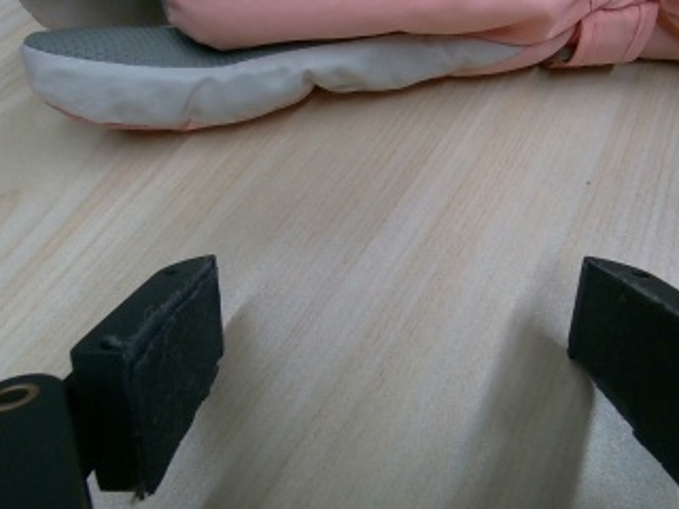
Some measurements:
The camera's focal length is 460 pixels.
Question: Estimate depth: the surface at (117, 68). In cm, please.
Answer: 11.0 cm or so.

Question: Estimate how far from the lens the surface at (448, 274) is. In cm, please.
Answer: The surface at (448, 274) sits about 11.3 cm away.

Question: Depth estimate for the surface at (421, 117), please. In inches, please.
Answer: It's 5.4 in away.

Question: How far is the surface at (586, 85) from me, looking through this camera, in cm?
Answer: Somewhere near 14.1 cm.

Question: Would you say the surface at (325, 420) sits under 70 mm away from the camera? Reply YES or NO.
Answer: NO

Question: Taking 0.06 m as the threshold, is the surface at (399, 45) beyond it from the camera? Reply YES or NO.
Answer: YES

